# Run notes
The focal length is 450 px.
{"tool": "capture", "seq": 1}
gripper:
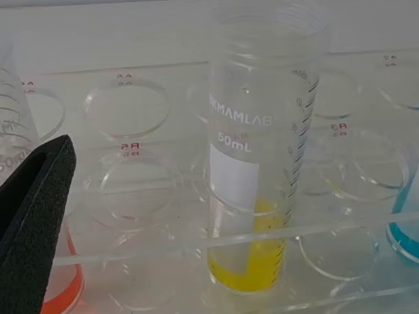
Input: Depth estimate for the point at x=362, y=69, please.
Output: ~0.300 m
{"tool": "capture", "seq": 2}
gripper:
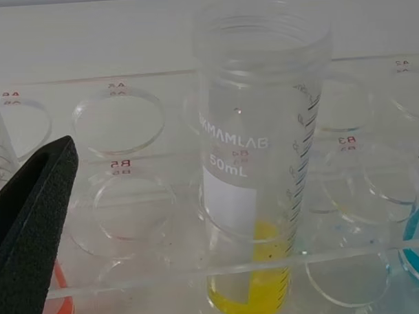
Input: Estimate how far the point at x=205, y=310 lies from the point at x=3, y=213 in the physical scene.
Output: ~0.110 m
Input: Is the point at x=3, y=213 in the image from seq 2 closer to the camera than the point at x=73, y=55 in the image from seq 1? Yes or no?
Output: Yes
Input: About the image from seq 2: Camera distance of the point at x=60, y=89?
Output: ~0.266 m
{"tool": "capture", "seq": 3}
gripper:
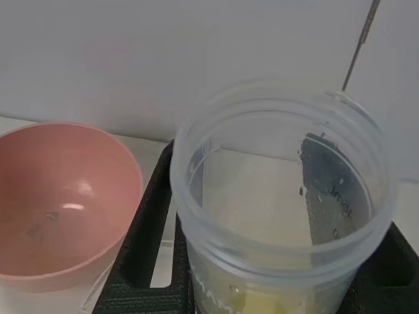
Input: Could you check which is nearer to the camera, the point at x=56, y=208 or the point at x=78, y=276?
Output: The point at x=78, y=276
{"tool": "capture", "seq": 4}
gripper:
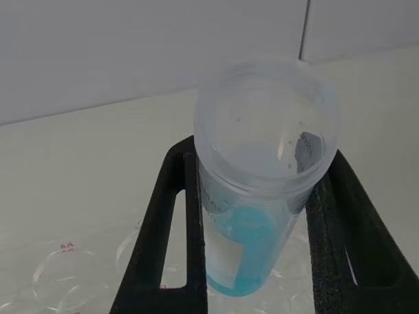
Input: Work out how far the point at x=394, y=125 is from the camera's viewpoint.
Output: ~0.375 m
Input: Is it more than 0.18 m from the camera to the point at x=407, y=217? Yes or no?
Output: Yes
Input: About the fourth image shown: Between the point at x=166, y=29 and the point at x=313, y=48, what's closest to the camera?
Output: The point at x=166, y=29
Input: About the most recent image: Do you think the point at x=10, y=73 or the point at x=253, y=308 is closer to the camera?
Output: The point at x=253, y=308
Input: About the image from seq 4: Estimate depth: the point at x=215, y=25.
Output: ~0.372 m
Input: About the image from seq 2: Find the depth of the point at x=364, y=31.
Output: ~0.309 m
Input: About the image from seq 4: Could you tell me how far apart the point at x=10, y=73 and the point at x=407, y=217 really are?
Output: ~0.316 m
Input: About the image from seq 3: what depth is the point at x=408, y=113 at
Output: ~0.398 m
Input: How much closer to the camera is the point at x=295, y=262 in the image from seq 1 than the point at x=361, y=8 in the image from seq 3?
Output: 0.131 m
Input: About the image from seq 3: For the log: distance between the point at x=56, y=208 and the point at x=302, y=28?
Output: ~0.267 m
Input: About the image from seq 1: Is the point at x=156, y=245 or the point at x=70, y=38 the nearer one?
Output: The point at x=156, y=245
